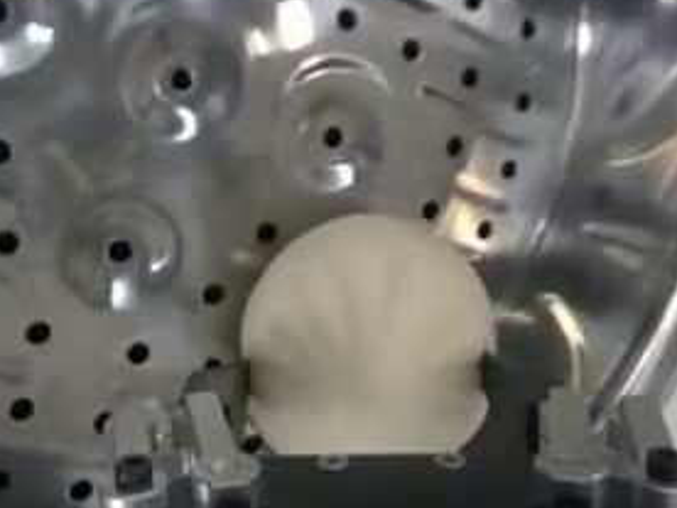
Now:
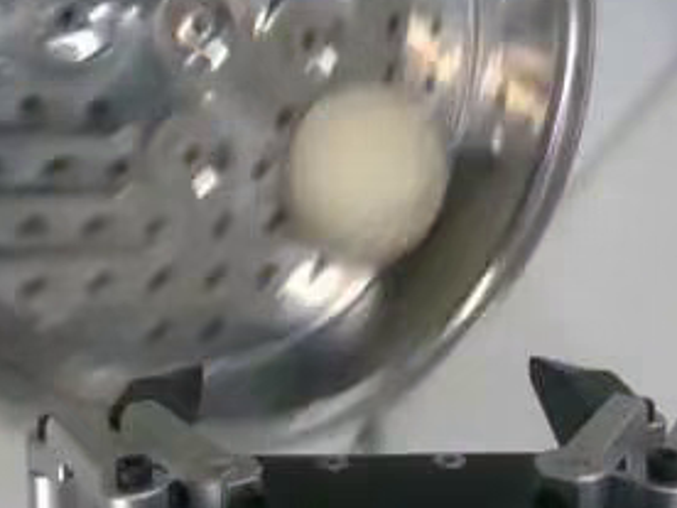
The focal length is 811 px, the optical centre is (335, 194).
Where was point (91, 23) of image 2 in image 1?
[24, 29]
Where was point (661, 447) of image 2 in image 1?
on the gripper
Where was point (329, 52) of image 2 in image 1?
[357, 161]
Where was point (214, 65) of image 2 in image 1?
[191, 133]
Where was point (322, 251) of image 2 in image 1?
[264, 425]
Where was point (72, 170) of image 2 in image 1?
out of view
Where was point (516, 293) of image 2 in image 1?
hidden
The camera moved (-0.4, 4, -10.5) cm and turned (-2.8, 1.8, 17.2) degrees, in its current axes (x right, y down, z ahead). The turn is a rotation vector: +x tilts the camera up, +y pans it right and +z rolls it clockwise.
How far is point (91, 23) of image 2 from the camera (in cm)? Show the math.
In image 1: (24, 29)
Lens distortion: small
Corrected for the turn = (24, 29) rotated by (2.8, -1.8, -17.2) degrees = (-50, 91)
Parallax in x = -50 - 91 = -141 px
Pixels from centre = -50 - 335 = -385 px
Depth = (focal length * move right - pixels from centre * move ahead) / parallax = (811 * (-0.4) - (-385) * (-10.5)) / (-141) = (-324.4 - 4042.5) / (-141) = -4366.9 / (-141) = 31.0 cm
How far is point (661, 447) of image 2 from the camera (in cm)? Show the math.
In image 1: it moves with the camera, so can't triangulate
Estimated depth: about 16.1 cm
